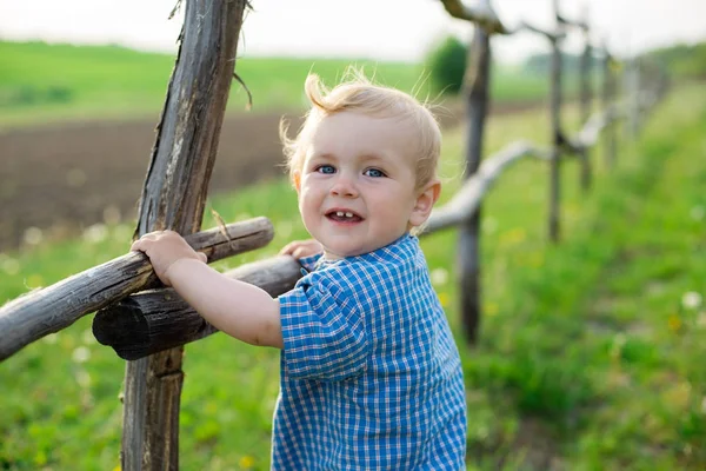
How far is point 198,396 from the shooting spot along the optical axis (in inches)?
130

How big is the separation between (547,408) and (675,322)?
119cm

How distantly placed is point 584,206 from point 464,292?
399 cm

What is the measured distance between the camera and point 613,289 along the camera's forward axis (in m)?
4.95

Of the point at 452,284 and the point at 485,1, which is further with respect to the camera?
the point at 452,284

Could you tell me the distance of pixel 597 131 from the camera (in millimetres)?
8633

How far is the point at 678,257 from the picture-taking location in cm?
532

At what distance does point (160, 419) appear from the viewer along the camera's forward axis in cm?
167

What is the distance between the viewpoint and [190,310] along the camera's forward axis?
1.56 meters

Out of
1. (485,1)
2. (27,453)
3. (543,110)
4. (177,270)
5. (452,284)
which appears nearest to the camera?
(177,270)

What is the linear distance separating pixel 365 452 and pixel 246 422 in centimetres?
165

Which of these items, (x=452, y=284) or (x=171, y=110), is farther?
(x=452, y=284)

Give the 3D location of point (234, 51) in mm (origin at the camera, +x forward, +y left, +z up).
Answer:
(1615, 266, 414)

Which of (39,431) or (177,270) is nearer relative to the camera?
(177,270)

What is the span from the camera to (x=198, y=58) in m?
1.57

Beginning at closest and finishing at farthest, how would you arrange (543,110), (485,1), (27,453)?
(27,453)
(485,1)
(543,110)

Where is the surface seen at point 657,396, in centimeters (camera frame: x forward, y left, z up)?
(331, -140, -74)

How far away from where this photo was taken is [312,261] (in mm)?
2012

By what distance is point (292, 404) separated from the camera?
1657 mm

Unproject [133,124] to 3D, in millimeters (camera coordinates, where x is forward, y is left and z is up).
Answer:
(22234, 6798, 3445)

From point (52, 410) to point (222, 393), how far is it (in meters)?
0.78

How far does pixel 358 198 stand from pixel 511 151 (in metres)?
3.47

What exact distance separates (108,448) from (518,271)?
3.05 m
